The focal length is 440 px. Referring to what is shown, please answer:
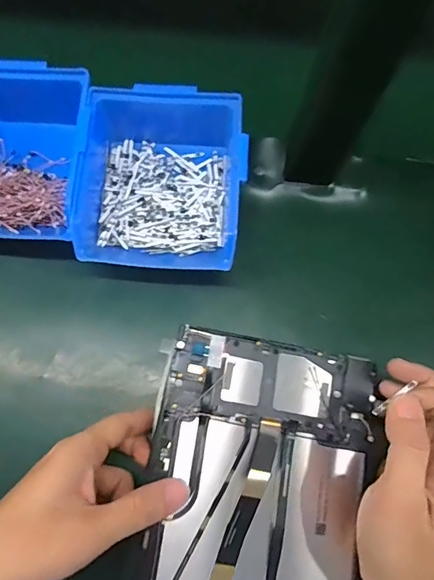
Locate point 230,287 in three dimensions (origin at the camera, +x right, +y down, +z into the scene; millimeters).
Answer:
(11, -2, 384)

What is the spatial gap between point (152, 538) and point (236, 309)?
187 millimetres

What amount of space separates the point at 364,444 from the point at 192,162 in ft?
0.892

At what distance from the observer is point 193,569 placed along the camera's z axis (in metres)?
0.273

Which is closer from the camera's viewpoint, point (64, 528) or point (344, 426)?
point (64, 528)

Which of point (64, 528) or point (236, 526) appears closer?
point (64, 528)

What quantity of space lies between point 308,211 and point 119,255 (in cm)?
17.0

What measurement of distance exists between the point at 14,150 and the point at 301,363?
1.022 ft

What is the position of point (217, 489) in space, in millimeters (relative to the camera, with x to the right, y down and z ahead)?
(0, 134, 288)

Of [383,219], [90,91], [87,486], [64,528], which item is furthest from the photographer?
[383,219]

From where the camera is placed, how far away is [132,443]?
12.41 inches

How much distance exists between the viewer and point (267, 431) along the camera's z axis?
0.302m

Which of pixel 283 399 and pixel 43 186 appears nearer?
pixel 283 399

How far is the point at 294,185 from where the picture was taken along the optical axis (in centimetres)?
40.5

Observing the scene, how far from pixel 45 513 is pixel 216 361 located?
14.4cm

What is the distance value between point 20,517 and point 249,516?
0.144 metres

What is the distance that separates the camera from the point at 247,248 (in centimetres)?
39.8

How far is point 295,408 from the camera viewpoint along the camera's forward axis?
311 mm

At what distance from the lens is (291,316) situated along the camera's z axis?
14.77 inches

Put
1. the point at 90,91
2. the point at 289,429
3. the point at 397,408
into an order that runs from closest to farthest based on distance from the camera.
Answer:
the point at 397,408
the point at 289,429
the point at 90,91

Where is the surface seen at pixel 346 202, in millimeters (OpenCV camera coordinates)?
(111, -75, 401)

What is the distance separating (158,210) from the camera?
38.5 cm

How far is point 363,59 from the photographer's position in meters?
0.276
